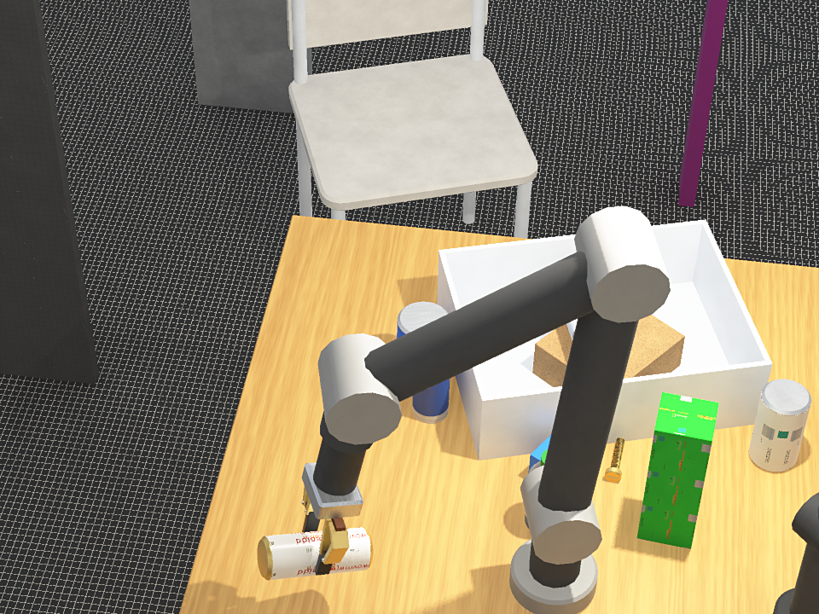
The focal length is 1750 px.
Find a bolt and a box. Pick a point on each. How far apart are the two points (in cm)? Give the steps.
Bolt: pixel (614, 468), depth ≈ 235.8 cm
Box: pixel (676, 469), depth ≈ 219.2 cm
Gap across the image ≈ 6.0 cm
Depth gap = 235.8 − 219.2 = 16.6 cm
Total distance = √(gap across the image² + depth gap²) = √(6.0² + 16.6²) = 17.7 cm
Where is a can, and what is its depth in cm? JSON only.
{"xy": [305, 554], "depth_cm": 210.7}
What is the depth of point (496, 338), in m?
1.89
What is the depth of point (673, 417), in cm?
216.8
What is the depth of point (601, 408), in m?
1.98
